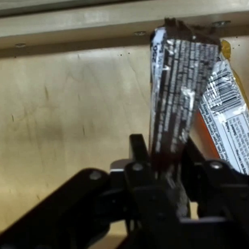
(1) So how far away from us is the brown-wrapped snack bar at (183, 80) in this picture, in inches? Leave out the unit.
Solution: 5.3
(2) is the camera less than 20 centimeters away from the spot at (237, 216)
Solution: Yes
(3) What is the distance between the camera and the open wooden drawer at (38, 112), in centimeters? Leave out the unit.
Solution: 28.8
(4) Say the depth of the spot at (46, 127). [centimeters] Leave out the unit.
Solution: 29.0
